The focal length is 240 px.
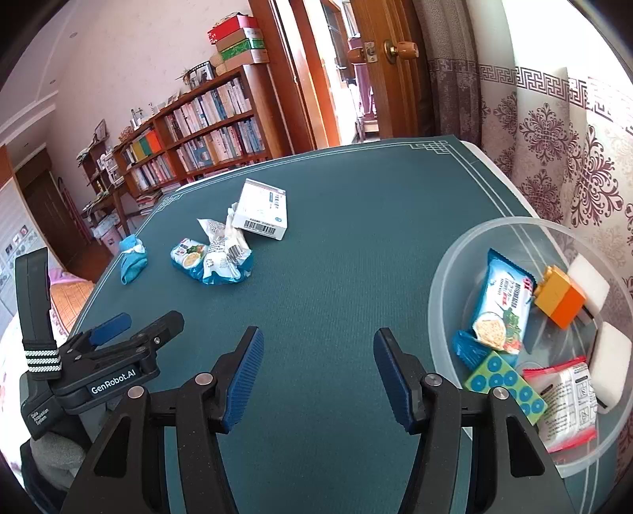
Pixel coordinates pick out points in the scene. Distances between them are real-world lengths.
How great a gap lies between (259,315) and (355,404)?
119mm

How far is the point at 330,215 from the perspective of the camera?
0.302 metres

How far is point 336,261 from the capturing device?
0.245 m

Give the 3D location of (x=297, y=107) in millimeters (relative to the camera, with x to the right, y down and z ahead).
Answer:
(-112, -897, 1151)

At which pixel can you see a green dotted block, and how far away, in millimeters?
[505,382], 101 millimeters

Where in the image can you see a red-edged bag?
[566, 399]

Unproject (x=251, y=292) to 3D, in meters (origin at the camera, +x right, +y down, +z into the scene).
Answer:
(-0.068, 0.026, 0.243)

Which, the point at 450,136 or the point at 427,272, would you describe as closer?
the point at 427,272

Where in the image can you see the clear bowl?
(447, 285)

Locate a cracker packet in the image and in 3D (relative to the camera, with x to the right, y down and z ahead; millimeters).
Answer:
(505, 308), at (134, 30, 134)

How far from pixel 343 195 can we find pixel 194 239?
24.3 centimetres

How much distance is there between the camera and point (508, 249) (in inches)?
7.04

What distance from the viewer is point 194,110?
112.0 cm

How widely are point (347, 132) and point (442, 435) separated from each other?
3.111 meters

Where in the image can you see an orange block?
(560,297)

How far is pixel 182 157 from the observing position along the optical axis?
4.546 feet

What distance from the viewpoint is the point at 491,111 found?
44.2cm

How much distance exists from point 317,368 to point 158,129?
180.3cm

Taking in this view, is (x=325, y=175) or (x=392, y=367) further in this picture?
(x=325, y=175)

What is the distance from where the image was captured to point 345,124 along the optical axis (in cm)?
250.2

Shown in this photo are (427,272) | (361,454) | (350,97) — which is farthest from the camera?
(350,97)

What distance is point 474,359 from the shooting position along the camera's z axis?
0.419 feet
